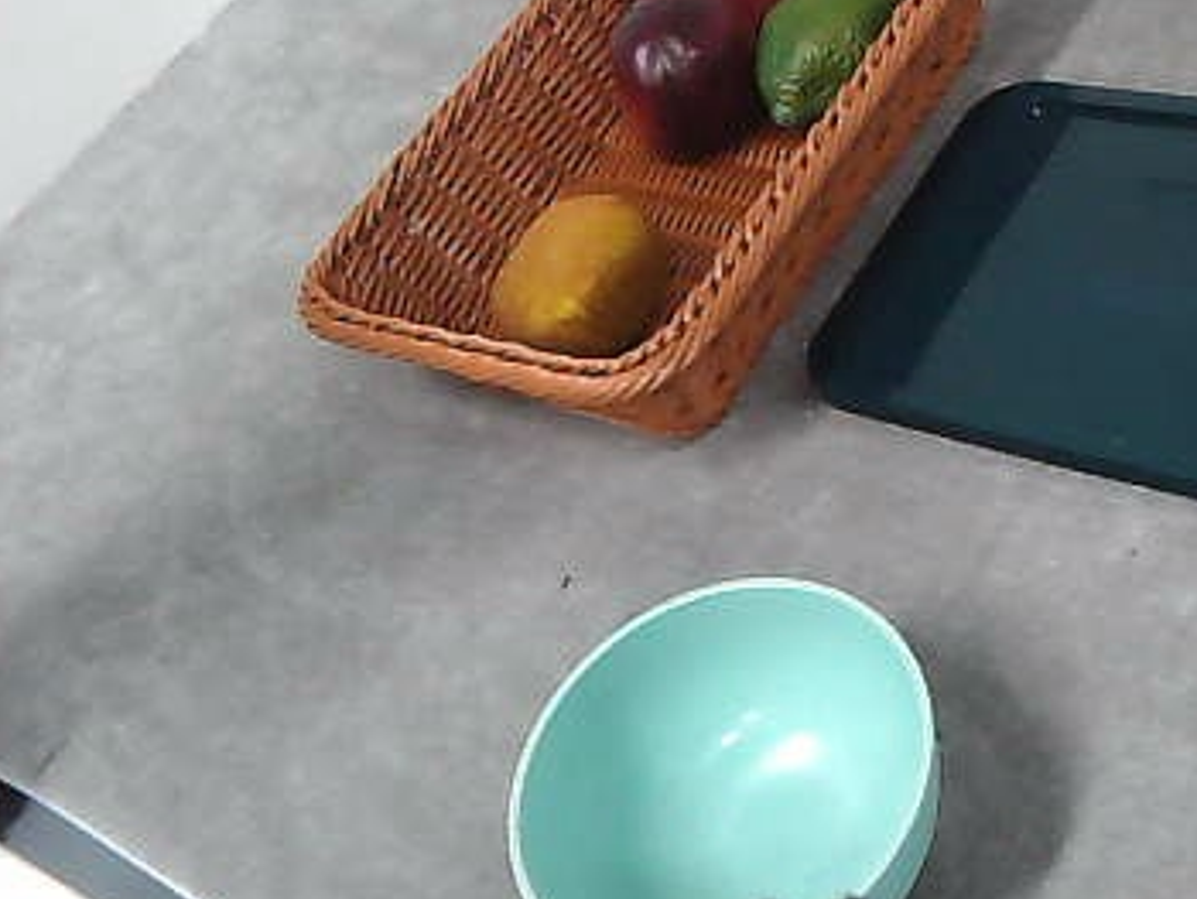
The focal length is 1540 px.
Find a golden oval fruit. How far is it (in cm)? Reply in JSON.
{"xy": [589, 271], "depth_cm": 55.0}
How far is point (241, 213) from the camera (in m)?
0.758
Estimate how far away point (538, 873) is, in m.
0.407
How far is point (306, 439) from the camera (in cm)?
63.9
